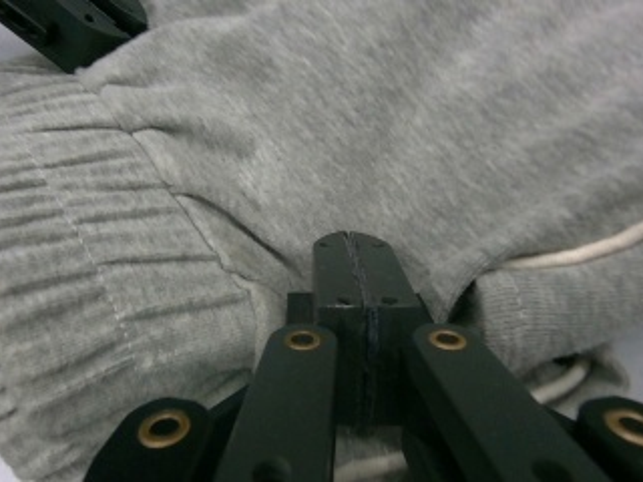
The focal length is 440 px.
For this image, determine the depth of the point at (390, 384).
Around 8.0 centimetres.

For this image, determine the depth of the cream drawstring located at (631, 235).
Around 9.4 centimetres.

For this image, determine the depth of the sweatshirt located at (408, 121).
Around 12.8 centimetres.

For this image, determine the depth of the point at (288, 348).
Around 6.8 centimetres.

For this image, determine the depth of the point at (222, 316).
Around 9.2 centimetres.

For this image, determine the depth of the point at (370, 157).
Around 12.7 centimetres.

